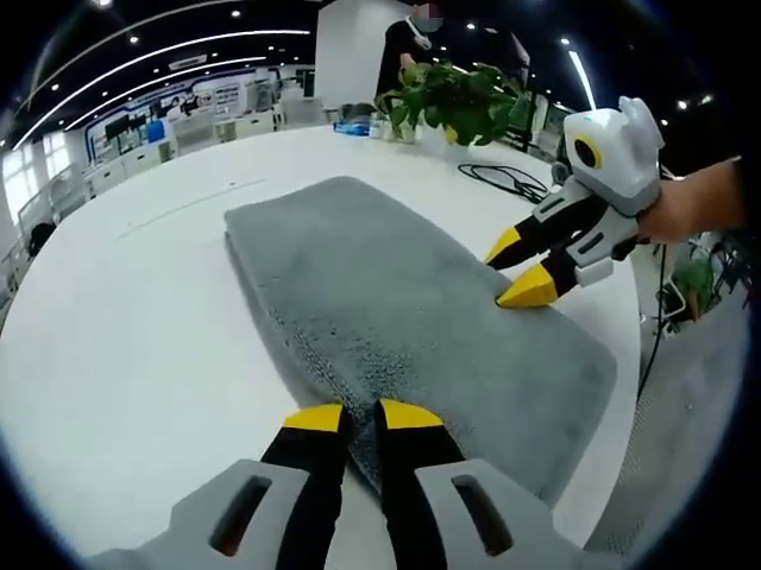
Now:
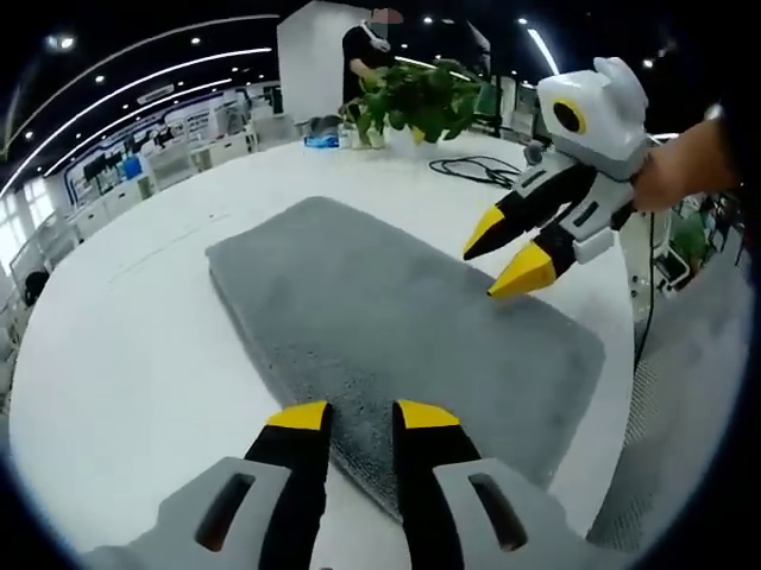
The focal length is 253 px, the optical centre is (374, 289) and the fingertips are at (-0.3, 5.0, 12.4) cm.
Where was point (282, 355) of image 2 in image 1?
[300, 330]
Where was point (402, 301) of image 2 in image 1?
[422, 290]
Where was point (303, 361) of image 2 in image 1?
[325, 340]
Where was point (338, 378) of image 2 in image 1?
[358, 361]
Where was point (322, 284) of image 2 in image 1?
[348, 262]
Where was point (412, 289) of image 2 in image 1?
[432, 280]
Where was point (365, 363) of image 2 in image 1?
[389, 349]
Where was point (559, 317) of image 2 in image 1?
[575, 329]
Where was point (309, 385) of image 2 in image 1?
[329, 364]
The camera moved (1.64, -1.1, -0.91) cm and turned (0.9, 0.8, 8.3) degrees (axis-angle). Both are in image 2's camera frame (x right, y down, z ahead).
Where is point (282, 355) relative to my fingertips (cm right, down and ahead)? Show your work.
Same point in image 1: (300, 330)
Lens distortion: too large to triangulate
Estimated depth ≈ 14.9 cm
Right of the camera ≈ -5.9 cm
Down from the camera ≈ 4.2 cm
From the fingertips = (right, down, depth) - fingertips = (-5.9, 4.2, 14.9) - (-0.3, 5.0, 12.4) = (-5.6, -0.8, 2.5) cm
If I closed now, would that point be between the fingertips? no
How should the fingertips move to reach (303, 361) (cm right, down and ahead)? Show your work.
Same point in image 1: (325, 340)
Lens distortion: too large to triangulate
Estimated depth ≈ 14.4 cm
Right of the camera ≈ -4.3 cm
Down from the camera ≈ 4.3 cm
From the fingertips = (right, down, depth) - fingertips = (-4.3, 4.3, 14.4) - (-0.3, 5.0, 12.4) = (-4.0, -0.7, 2.0) cm
If I closed now, would that point be between the fingertips? no
